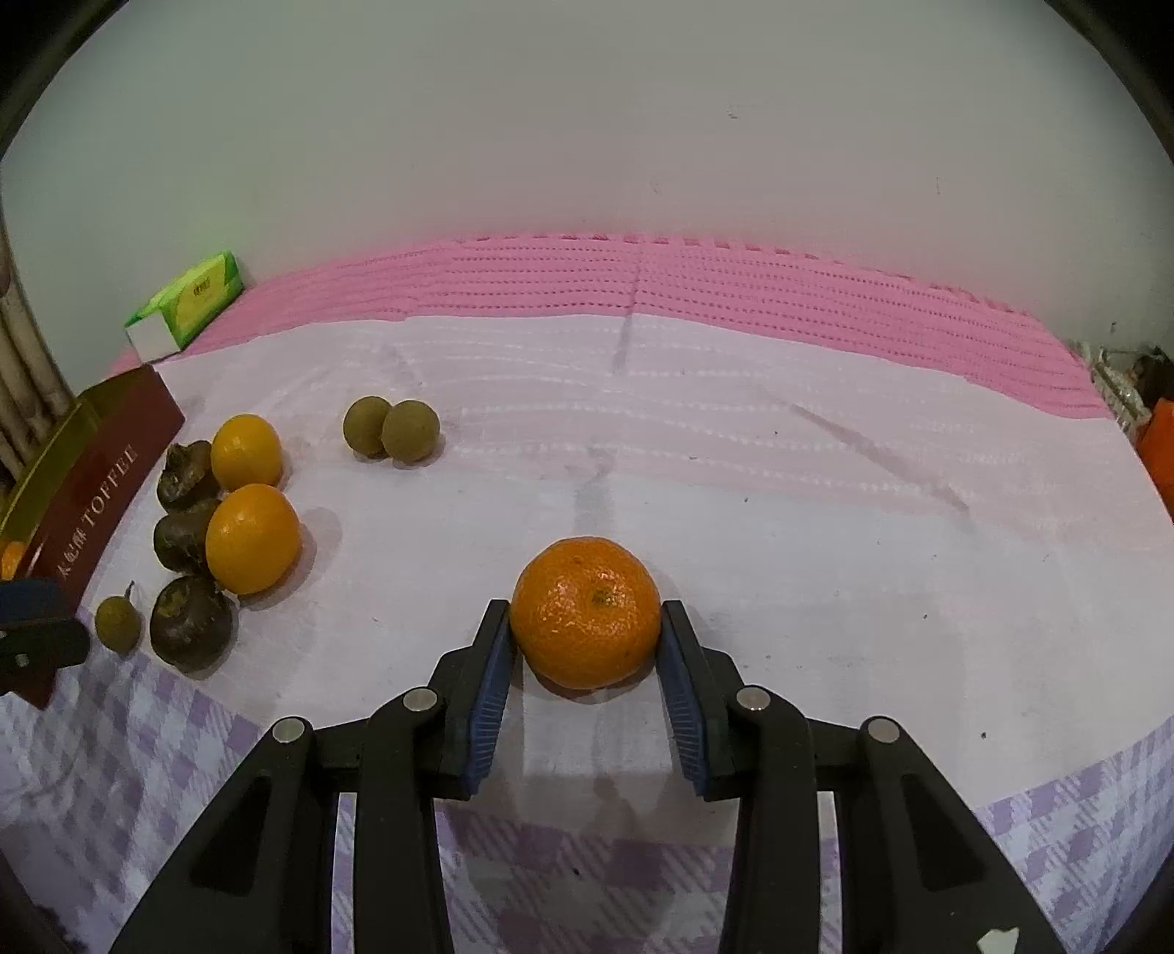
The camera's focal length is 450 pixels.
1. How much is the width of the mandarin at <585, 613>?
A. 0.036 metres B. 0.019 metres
A.
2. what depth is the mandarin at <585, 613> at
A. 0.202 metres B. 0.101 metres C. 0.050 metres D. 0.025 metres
B.
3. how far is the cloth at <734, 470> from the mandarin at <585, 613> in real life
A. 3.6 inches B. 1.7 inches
A.
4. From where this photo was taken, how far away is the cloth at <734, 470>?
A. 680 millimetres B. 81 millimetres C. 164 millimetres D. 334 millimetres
C.
